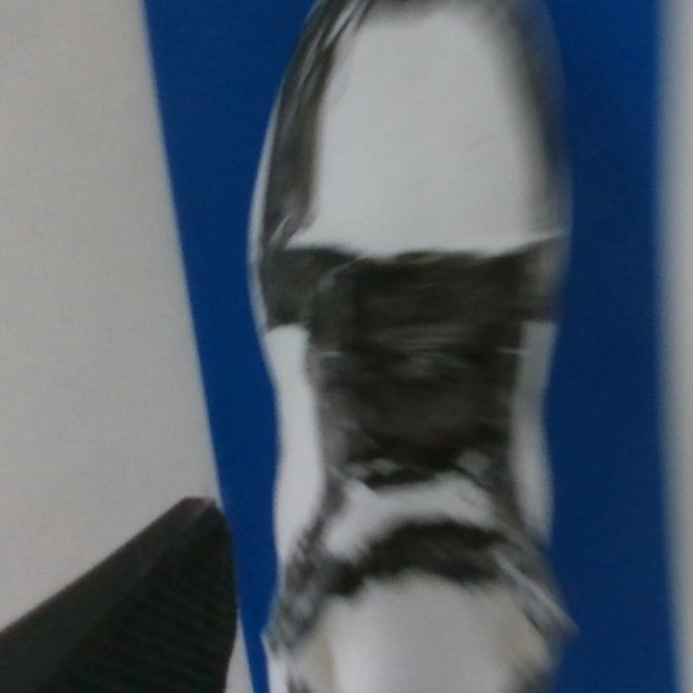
<question>Horizontal alignment with the shoe at (x=409, y=317) requires moving which way, left or right?</question>
<answer>left</answer>
<question>If the end effector travels 86 millimeters straight along where it's pointed, does it stop short of the shoe at (x=409, y=317)?</question>
<answer>no</answer>
<question>Check the wrist cam and decide if the hand goes up or down to aim at the shoe at (x=409, y=317).</question>
<answer>up</answer>
